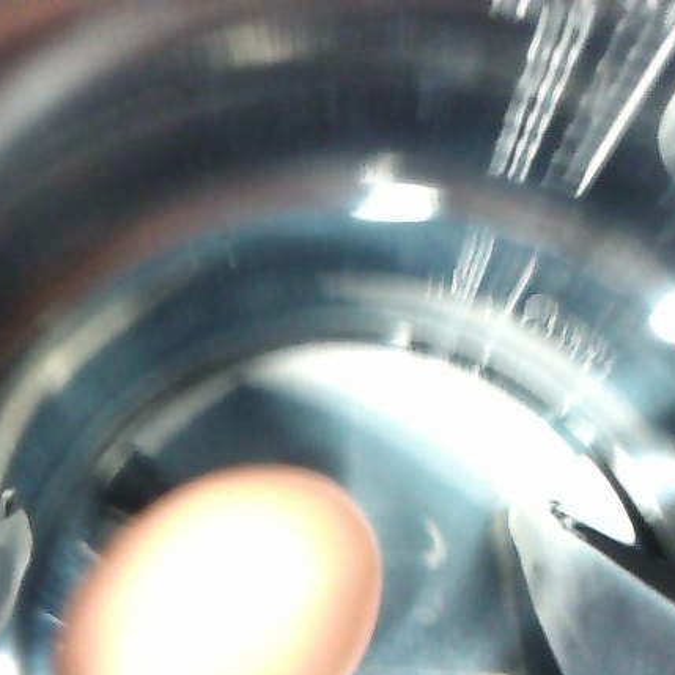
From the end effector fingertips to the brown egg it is 4.0 centimeters.
